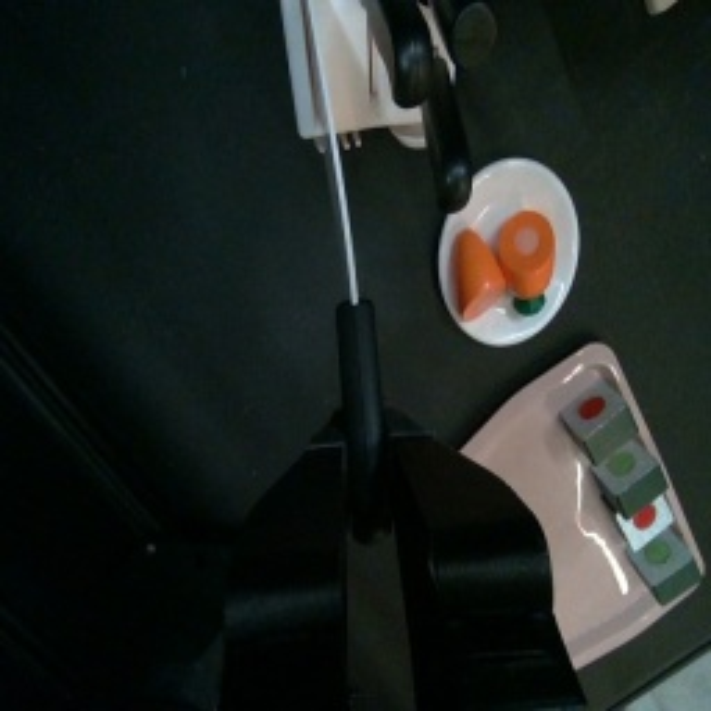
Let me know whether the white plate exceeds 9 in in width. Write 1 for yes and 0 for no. 0
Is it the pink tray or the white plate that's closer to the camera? The white plate is nearer.
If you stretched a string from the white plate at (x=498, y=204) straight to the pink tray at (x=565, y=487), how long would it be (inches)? Close to 7.3 in.
